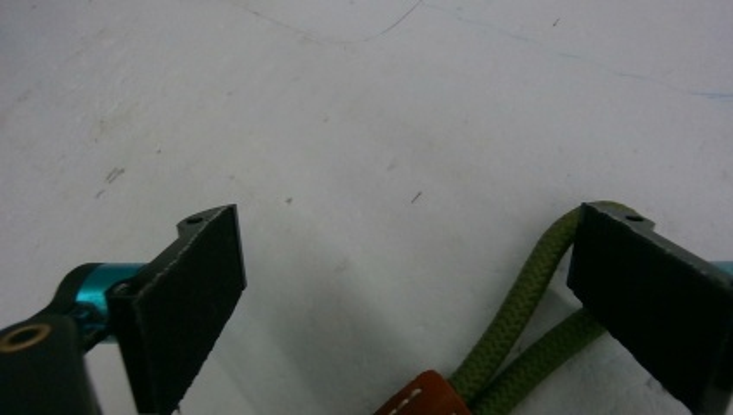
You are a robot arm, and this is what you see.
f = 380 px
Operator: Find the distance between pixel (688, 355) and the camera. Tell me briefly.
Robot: Depth: 6.1 centimeters.
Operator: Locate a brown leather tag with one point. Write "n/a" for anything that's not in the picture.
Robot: (427, 398)
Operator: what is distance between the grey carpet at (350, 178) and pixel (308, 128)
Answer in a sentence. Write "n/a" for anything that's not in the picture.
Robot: n/a
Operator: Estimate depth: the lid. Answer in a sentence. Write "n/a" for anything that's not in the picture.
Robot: n/a
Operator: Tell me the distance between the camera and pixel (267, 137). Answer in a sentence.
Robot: I'd say 14.4 centimeters.
